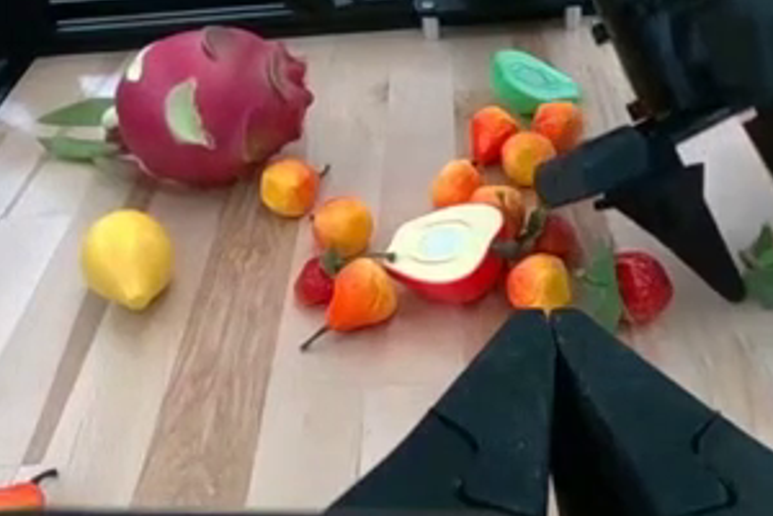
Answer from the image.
Find the depth of the lemon.
(A) 275 millimetres
(B) 189 millimetres
(C) 401 millimetres
(C) 401 millimetres
What's the actual width across the lemon?
(A) 84 millimetres
(B) 45 millimetres
(B) 45 millimetres
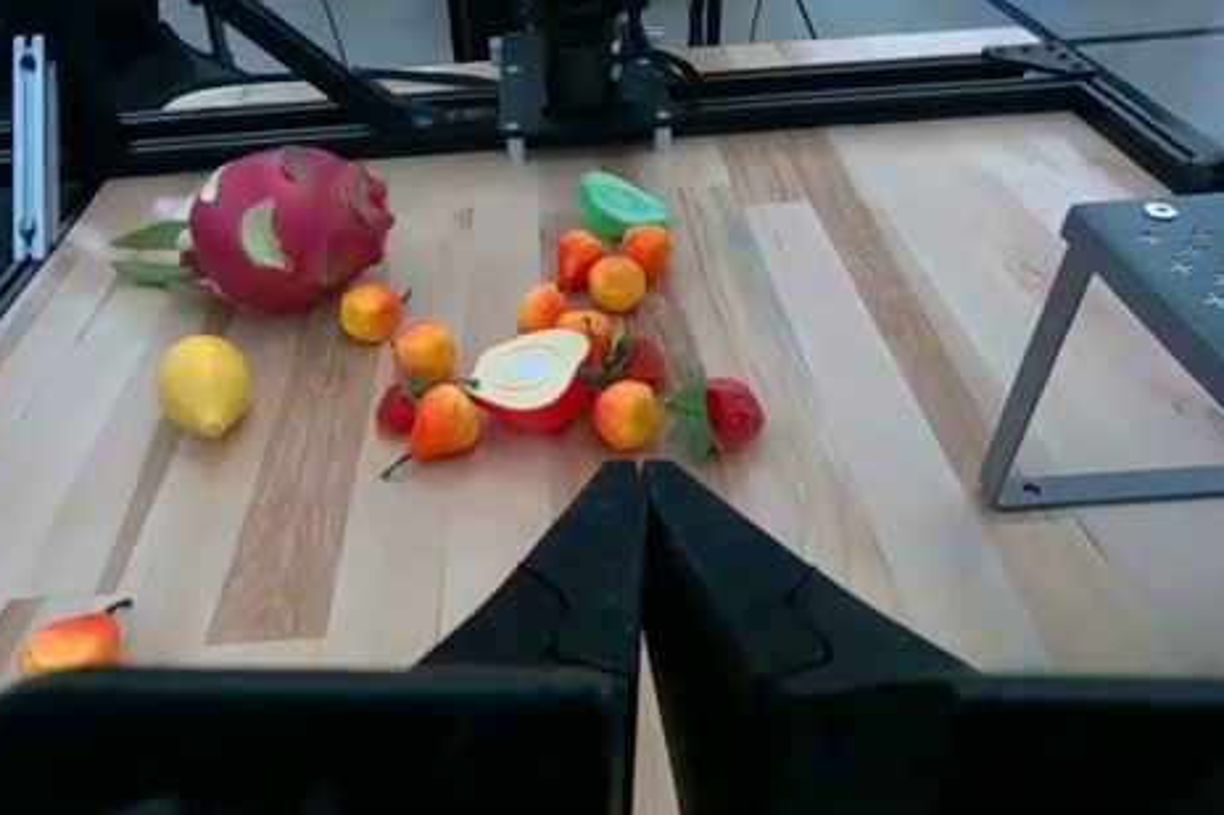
Find the depth of the lemon.
(A) 396 millimetres
(B) 160 millimetres
(C) 252 millimetres
(A) 396 millimetres
